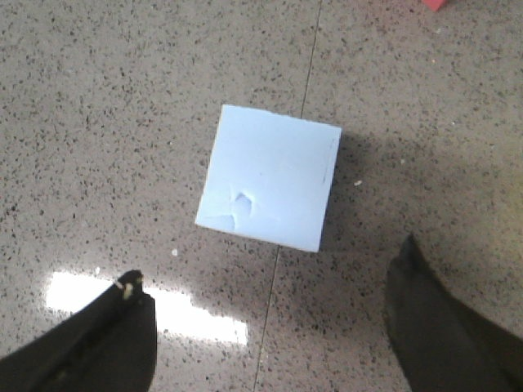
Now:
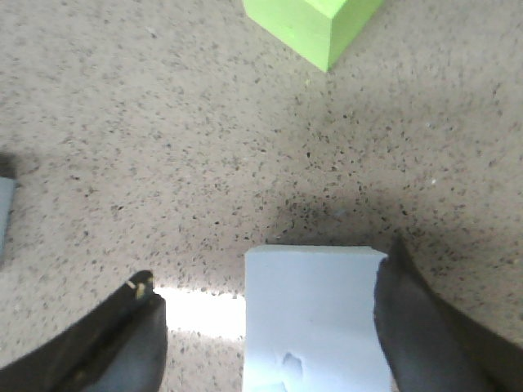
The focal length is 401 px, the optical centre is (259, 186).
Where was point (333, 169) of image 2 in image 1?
[70, 34]
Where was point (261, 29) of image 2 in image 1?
out of view
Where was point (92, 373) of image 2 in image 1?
on the gripper
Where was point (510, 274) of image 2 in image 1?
[196, 128]
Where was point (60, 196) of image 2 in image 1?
out of view
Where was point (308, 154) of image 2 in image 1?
[51, 20]
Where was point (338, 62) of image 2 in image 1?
out of view
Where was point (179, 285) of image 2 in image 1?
out of view
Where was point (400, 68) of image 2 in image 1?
out of view
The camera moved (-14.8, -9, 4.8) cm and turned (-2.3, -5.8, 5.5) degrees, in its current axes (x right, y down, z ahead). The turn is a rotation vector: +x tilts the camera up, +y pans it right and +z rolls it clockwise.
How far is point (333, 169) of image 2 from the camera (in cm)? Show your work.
In image 1: (70, 34)
Lens distortion: small
Without the rotation = (70, 34) rotated by (2.3, 5.8, -5.5) degrees = (101, 39)
Parallax in x = 101 - 333 = -232 px
Pixels from centre = 101 - 259 = -158 px
Depth = (focal length · move right - pixels from centre · move ahead) / parallax = (401 · (-14.8) - (-158) · 4.8) / (-232) = (-5934.8 - (-758.4)) / (-232) = -5176.4 / (-232) = 22.3 cm
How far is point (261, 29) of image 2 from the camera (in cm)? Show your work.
In image 1: out of view, so can't triangulate
Depth ≈ 24.1 cm
